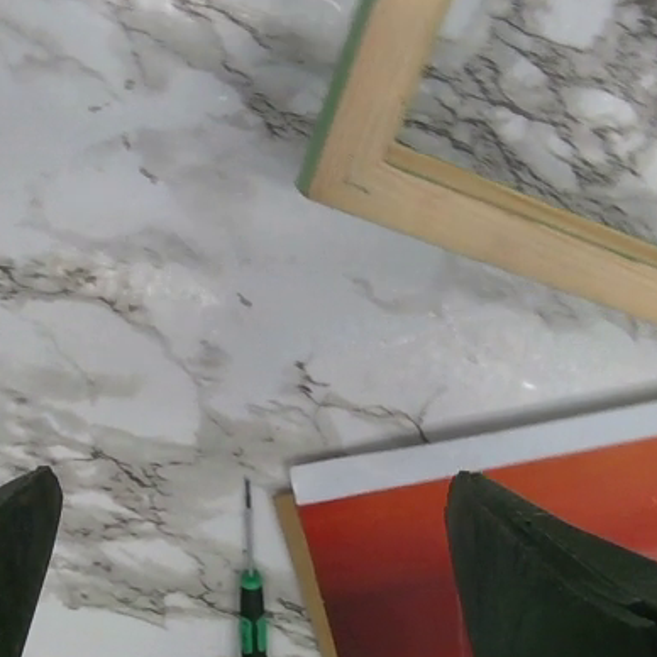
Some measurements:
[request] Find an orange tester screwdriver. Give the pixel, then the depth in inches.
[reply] Not in view.
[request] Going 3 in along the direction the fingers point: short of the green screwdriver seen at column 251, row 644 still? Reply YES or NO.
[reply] NO.
